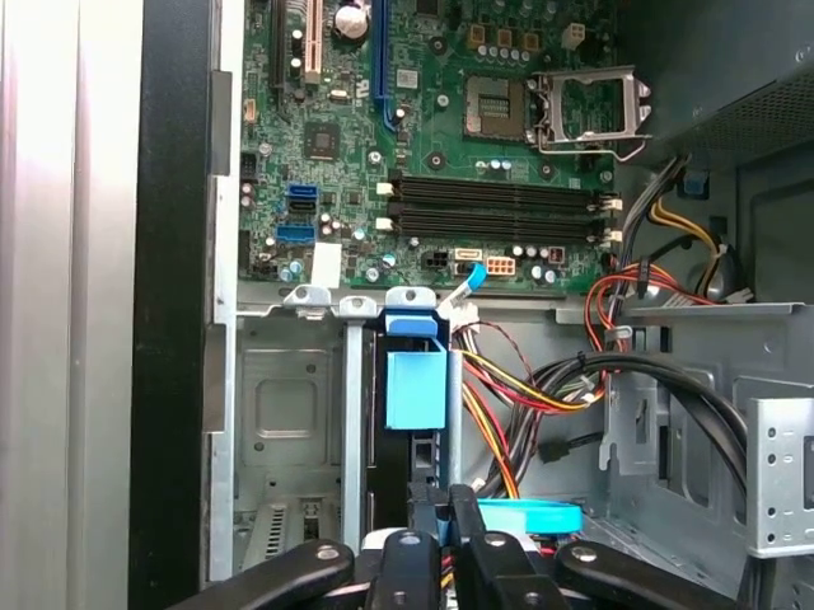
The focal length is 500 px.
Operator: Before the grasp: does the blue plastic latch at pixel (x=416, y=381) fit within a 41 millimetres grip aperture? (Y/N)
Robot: Y
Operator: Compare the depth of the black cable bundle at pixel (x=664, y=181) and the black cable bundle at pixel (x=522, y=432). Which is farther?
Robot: the black cable bundle at pixel (x=664, y=181)
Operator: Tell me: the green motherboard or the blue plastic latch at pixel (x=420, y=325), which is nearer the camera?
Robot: the blue plastic latch
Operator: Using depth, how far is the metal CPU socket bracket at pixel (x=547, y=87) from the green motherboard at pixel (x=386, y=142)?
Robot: 114 millimetres
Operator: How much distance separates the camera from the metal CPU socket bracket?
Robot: 326 millimetres
